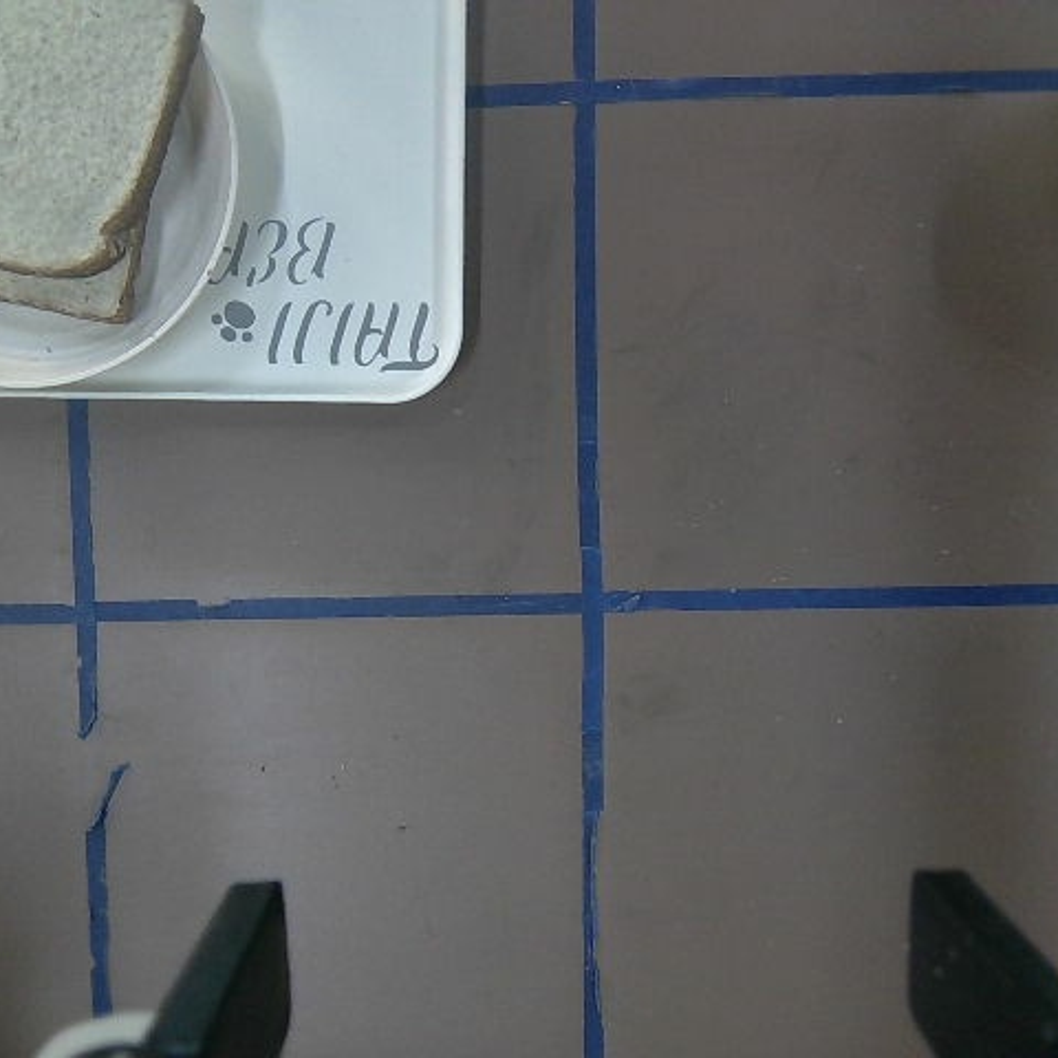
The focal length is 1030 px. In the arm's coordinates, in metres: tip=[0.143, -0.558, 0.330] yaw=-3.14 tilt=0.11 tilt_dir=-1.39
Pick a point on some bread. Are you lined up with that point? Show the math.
Bread: at (42, 100)
Going straight down, the gripper lands at: (558, 648)
Error right in the picture ≈ -0.217 m
Error up in the picture ≈ 0.245 m
Picture right, in the arm's axes = (cos(yaw), sin(yaw)) = (cos(-3.14), sin(-3.14)) = (-1.000, -0.002)
Picture up, in the arm's axes = (-sin(yaw), cos(yaw)) = (0.002, -1.000)
Move = error right * picture right + error up * picture up = -0.217 * (-1.000, -0.002) + 0.245 * (0.002, -1.000) = (0.217, -0.245) m
Goal = tip + move = (0.143, -0.558) + (0.217, -0.245) = (0.360, -0.803) m
Distance to move = sqrt(0.217^2 + (-0.245)^2) = 0.327 m
Lined up (within 0.02 m)? 0.327 >= 0.02, so no
